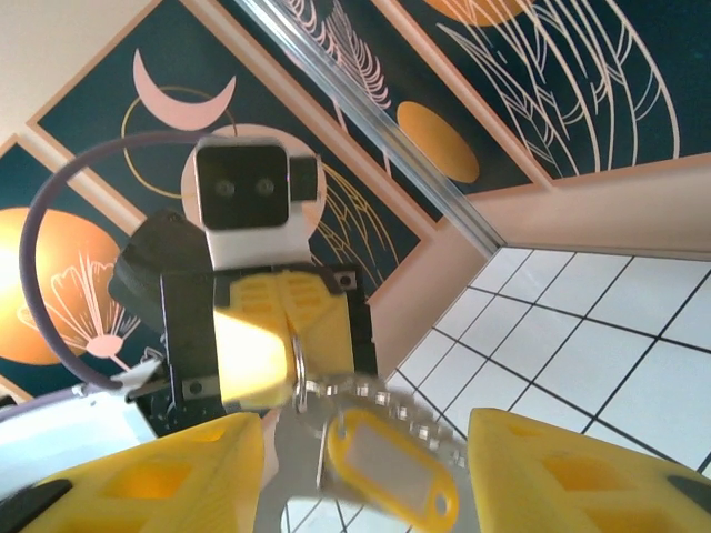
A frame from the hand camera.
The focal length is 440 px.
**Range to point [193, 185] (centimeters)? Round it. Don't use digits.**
Seventy-six centimetres

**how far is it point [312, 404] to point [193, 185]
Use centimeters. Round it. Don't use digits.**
Seventy centimetres

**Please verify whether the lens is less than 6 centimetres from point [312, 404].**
Nope

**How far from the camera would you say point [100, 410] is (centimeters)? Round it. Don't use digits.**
Thirty-two centimetres

